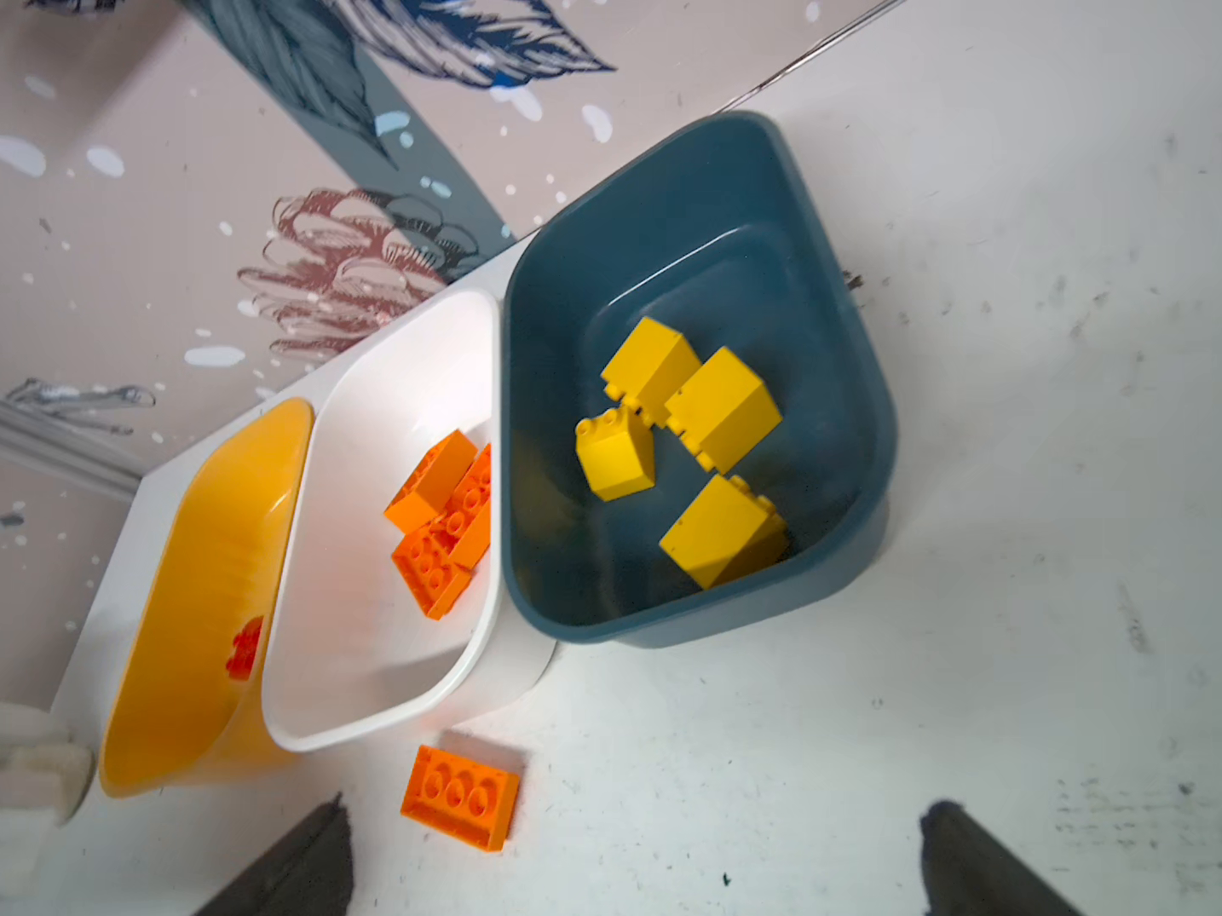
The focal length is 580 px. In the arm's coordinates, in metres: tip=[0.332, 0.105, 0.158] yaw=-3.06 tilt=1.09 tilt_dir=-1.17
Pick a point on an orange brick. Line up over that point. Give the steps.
Orange brick: pixel (460, 793)
Spot straight below the gripper: (845, 846)
Gap right in the picture ≈ -0.182 m
Gap up in the picture ≈ 0.025 m
Picture right, in the arm's axes = (cos(yaw), sin(yaw)) = (cos(-3.06), sin(-3.06)) = (-0.997, -0.082)
Picture up, in the arm's axes = (-sin(yaw), cos(yaw)) = (0.082, -0.997)
Move = gap right * picture right + gap up * picture up = -0.182 * (-0.997, -0.082) + 0.025 * (0.082, -0.997) = (0.184, -0.010) m
New position = tip + move = (0.332, 0.105) + (0.184, -0.010) = (0.516, 0.095) m
Length of the move = sqrt(0.184^2 + (-0.010)^2) = 0.184 m
Lined up before the move (within 0.02 m)? 0.184 >= 0.02, so no
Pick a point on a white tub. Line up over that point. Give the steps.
White tub: pixel (363, 665)
Spot straight below the gripper: (845, 846)
Gap right in the picture ≈ -0.266 m
Gap up in the picture ≈ 0.096 m
Picture right, in the arm's axes = (cos(yaw), sin(yaw)) = (cos(-3.06), sin(-3.06)) = (-0.997, -0.082)
Picture up, in the arm's axes = (-sin(yaw), cos(yaw)) = (0.082, -0.997)
Move = gap right * picture right + gap up * picture up = -0.266 * (-0.997, -0.082) + 0.096 * (0.082, -0.997) = (0.273, -0.074) m
New position = tip + move = (0.332, 0.105) + (0.273, -0.074) = (0.605, 0.031) m
Length of the move = sqrt(0.273^2 + (-0.074)^2) = 0.283 m
Lined up before the move (within 0.02 m)? 0.283 >= 0.02, so no
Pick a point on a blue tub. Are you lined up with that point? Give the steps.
Blue tub: pixel (693, 243)
Spot straight below the gripper: (845, 846)
Gap right in the picture ≈ -0.026 m
Gap up in the picture ≈ 0.296 m
Picture right, in the arm's axes = (cos(yaw), sin(yaw)) = (cos(-3.06), sin(-3.06)) = (-0.997, -0.082)
Picture up, in the arm's axes = (-sin(yaw), cos(yaw)) = (0.082, -0.997)
Move = gap right * picture right + gap up * picture up = -0.026 * (-0.997, -0.082) + 0.296 * (0.082, -0.997) = (0.050, -0.293) m
New position = tip + move = (0.332, 0.105) + (0.050, -0.293) = (0.382, -0.188) m
Length of the move = sqrt(0.050^2 + (-0.293)^2) = 0.297 m
Lined up (within 0.02 m)? 0.297 >= 0.02, so no
